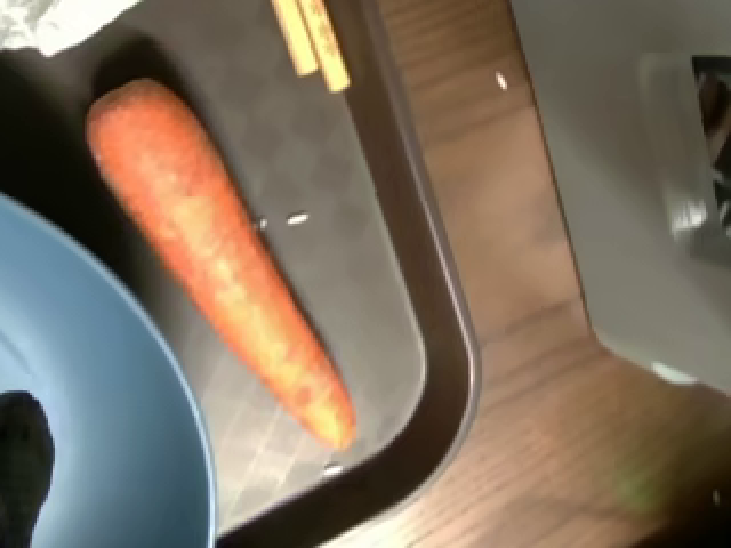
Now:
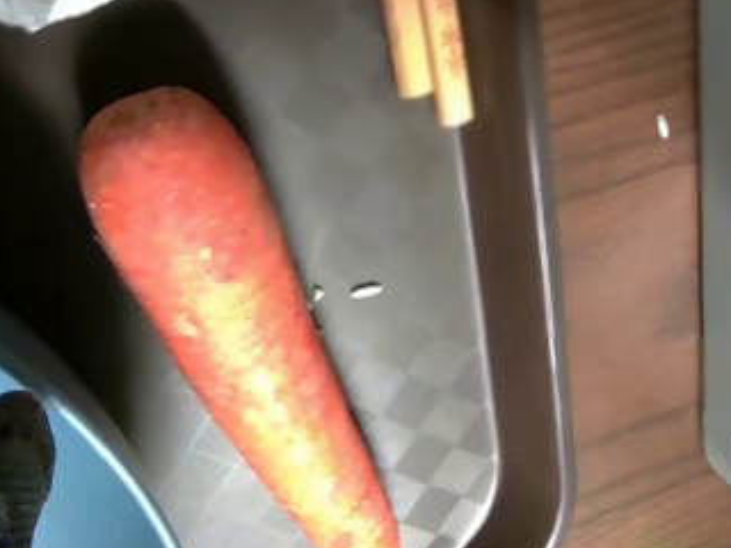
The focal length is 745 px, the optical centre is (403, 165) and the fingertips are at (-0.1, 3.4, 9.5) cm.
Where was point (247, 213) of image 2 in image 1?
[198, 150]
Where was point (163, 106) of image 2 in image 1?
[135, 88]
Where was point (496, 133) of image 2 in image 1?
[371, 94]
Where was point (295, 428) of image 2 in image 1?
[252, 303]
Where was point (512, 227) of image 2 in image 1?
[392, 158]
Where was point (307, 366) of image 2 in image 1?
[254, 258]
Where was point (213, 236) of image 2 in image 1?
[176, 165]
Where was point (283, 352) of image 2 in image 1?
[235, 246]
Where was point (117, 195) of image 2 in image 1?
[113, 145]
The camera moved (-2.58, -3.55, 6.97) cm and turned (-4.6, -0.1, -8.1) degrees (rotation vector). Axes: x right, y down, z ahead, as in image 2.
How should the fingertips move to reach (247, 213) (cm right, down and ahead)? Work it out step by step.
Same point in image 1: (198, 150)
Lens distortion: small
Corrected for the turn = (198, 150) rotated by (4.6, 0.1, 8.1) degrees = (207, 61)
Parallax in y = 61 − 213 = -152 px
Pixels from centre = 61 − 165 = -104 px
Depth = (focal length × move down − pixels from centre × move ahead) / parallax = (745 × (-3.55) − (-104) × 6.97) / (-152) = (-2644.75 − (-724.88)) / (-152) = -1919.87 / (-152) = 12.6 cm
Right of the camera = (x − centre x) × depth / focal length = (247 − 403) × 12.6 / 745 = -2.6 cm
Down from the camera = (y − centre y) × depth / focal length = (213 − 165) × 12.6 / 745 = 0.8 cm
Offset = (right, down, depth) − fingertips = (-2.6, 0.8, 12.6) − (-0.1, 3.4, 9.5) = (-2.5, -2.6, 3.1) cm
If I closed now, would that point be between the fingertips? no
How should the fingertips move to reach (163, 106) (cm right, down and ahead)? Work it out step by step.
Same point in image 1: (135, 88)
Lens distortion: small
Corrected for the turn = (135, 88) rotated by (4.6, 0.1, 8.1) degrees = (151, -10)
Parallax in y = -10 − 106 = -116 px
Pixels from centre = -10 − 165 = -175 px
Depth = (focal length × move down − pixels from centre × move ahead) / parallax = (745 × (-3.55) − (-175) × 6.97) / (-116) = (-2644.75 − (-1219.75)) / (-116) = -1425 / (-116) = 12.3 cm
Right of the camera = (x − centre x) × depth / focal length = (163 − 403) × 12.3 / 745 = -4.0 cm
Down from the camera = (y − centre y) × depth / focal length = (106 − 165) × 12.3 / 745 = -1.0 cm
Offset = (right, down, depth) − fingertips = (-4.0, -1.0, 12.3) − (-0.1, 3.4, 9.5) = (-3.9, -4.4, 2.8) cm
If I closed now, would that point be between the fingertips? no
